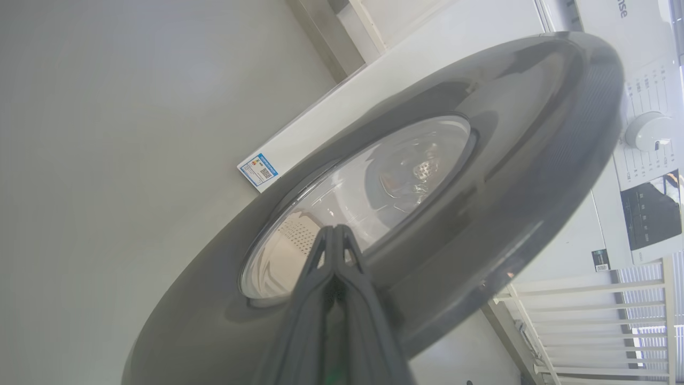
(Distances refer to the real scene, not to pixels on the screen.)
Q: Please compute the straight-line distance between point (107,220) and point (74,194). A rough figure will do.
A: Just about 7 cm.
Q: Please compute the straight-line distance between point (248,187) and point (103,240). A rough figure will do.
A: Just about 33 cm.
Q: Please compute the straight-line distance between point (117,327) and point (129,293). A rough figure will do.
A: Just about 5 cm.
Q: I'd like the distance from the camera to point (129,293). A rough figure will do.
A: The depth is 45 cm.
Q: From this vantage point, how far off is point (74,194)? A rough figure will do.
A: Maybe 44 cm.
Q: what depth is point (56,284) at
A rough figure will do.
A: It's roughly 38 cm from the lens.
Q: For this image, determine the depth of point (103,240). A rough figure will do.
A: It's roughly 45 cm from the lens.
